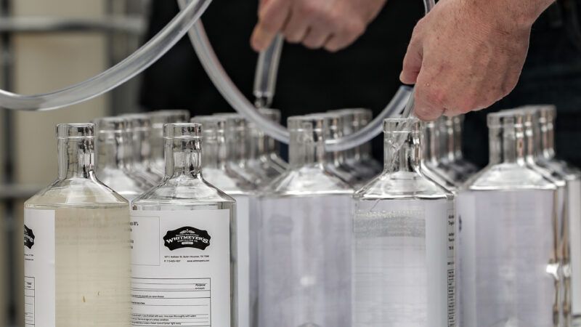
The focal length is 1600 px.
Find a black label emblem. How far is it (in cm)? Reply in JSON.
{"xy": [187, 238], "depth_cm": 134.6}
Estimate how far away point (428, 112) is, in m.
1.437
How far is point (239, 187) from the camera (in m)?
1.519
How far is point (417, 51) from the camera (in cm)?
144.7
